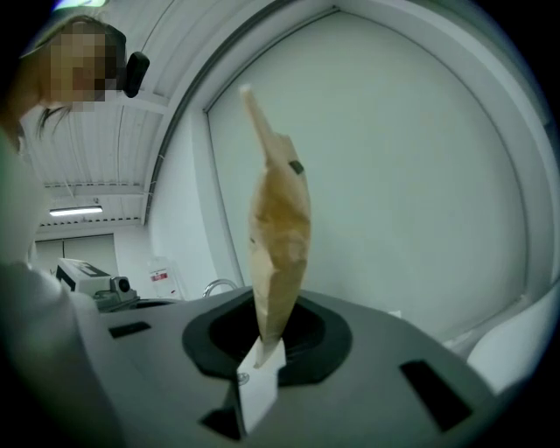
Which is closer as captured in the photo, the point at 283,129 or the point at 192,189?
the point at 283,129

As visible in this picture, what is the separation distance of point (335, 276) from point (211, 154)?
1.138 m

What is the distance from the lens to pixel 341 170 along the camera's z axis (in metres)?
0.441

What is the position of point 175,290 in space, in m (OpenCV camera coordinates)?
(-1.053, 0.693, 1.061)

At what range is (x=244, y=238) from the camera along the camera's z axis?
2.406 ft

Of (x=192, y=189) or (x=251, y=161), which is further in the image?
(x=192, y=189)

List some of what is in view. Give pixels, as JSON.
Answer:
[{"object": "packet", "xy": [279, 228]}]

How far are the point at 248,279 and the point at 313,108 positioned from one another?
3.128 feet

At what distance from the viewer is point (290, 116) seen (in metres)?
0.538

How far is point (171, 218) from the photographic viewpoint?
3.580 ft

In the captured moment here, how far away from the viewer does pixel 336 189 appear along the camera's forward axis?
0.457 m

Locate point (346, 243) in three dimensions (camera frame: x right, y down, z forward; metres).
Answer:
(0.248, 0.077, 0.446)

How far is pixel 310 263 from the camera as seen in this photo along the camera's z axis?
20.69 inches

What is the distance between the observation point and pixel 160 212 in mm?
1437

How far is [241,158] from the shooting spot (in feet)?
2.374

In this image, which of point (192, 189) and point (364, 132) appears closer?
point (364, 132)

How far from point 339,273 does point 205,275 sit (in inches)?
30.20

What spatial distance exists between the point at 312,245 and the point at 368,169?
1.156ft
